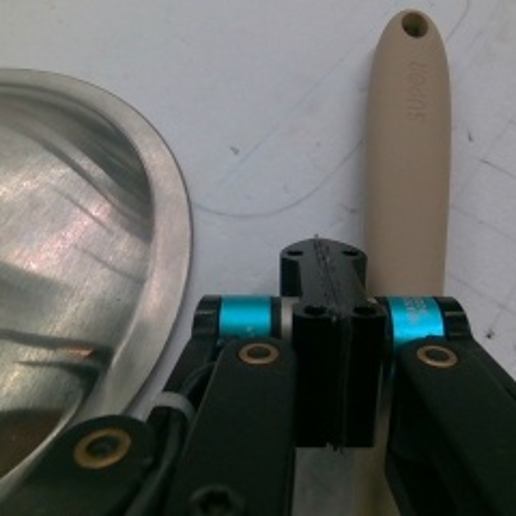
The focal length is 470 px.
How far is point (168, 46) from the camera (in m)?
0.167
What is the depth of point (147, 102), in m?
0.154
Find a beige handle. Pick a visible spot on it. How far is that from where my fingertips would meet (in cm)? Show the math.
Where the fingertips would meet: at (313, 288), depth ≈ 11.4 cm
Beige handle: at (407, 147), depth ≈ 12.4 cm
Forward = object depth − fingertip depth = 12.4 − 11.4 = 1.0 cm
Right of the fingertips ≈ 2.6 cm
Down from the fingertips ≈ -3.7 cm
Total distance = √(forward² + right² + down²) = √(1.0² + 2.6² + (-3.7)²) = 4.6 cm
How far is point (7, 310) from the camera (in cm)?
11.3
